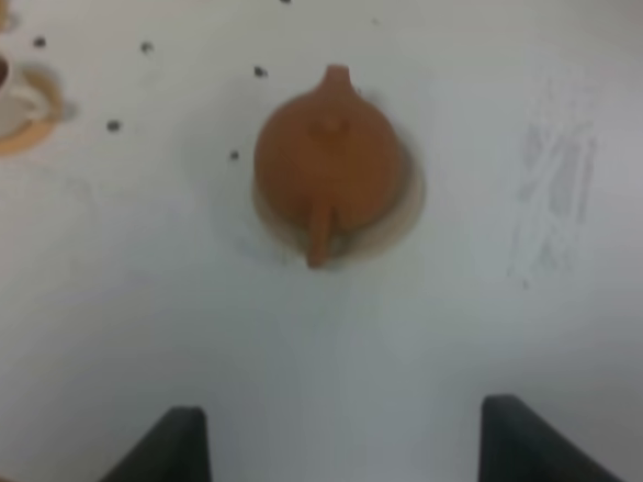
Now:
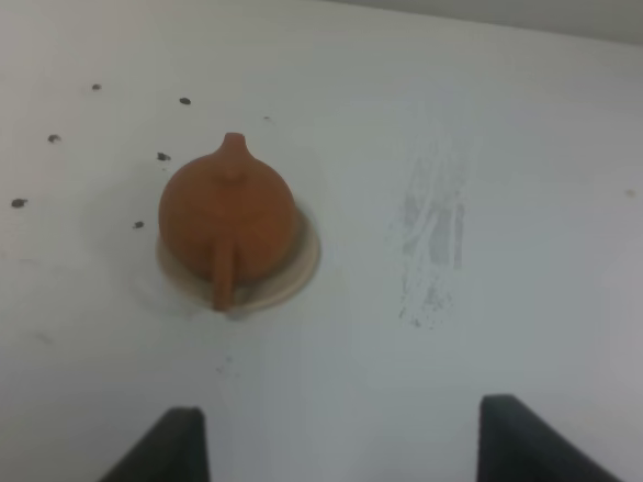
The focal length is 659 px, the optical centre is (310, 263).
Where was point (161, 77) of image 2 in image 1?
out of view
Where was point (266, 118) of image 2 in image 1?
[374, 19]
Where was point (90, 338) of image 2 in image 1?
[187, 284]
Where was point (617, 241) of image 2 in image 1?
out of view
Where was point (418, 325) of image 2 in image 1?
[528, 288]
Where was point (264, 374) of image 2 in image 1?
[358, 335]
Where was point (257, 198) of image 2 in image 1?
[358, 149]
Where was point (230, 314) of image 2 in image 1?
[326, 267]
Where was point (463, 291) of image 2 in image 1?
[584, 249]
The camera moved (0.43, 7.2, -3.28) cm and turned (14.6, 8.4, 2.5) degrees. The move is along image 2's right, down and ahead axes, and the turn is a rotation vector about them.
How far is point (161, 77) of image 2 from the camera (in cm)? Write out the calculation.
In image 1: out of view, so can't triangulate
Depth ≈ 58.5 cm
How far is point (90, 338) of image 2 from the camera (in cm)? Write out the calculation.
In image 1: (187, 284)
Lens distortion: small
Without the rotation = (187, 284) rotated by (-14.6, -8.4, -2.5) degrees = (80, 470)
Disparity in y = 470 - 338 = 132 px
Pixels from centre = 470 - 263 = 207 px
Depth = (focal length · move down - pixels from centre · move ahead) / disparity = (659 · 7.2 - 207 · (-3.28)) / 132 = (4744.8 - (-678.96)) / 132 = 5423.76 / 132 = 41.1 cm
